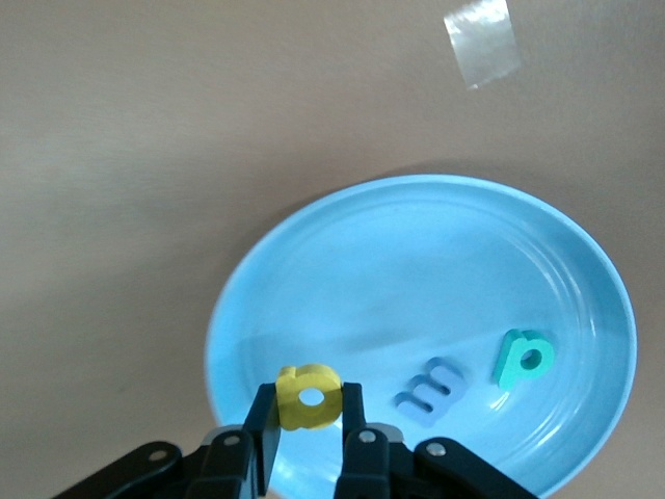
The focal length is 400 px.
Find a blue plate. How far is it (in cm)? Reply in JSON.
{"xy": [417, 271], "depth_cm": 18.9}
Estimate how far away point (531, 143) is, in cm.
17.3
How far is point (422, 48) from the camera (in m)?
0.162
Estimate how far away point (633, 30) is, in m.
0.157
